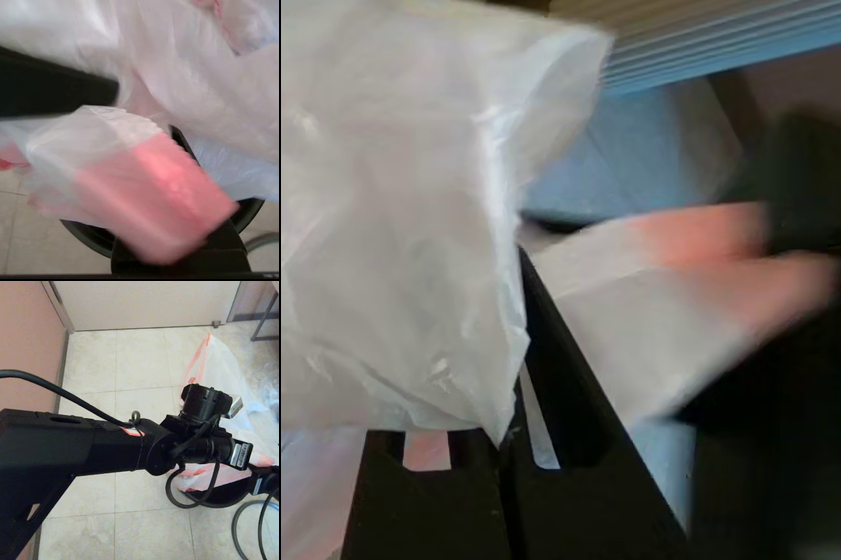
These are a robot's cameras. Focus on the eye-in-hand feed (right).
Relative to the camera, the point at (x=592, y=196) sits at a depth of 86.9 centimeters.
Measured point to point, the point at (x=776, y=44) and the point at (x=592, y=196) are 33.2 centimeters apart.
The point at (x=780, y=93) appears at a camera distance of 106.5 centimeters.
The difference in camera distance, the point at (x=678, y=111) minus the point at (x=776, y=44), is 42.0 centimeters.
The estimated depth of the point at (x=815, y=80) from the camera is 102.5 centimeters.
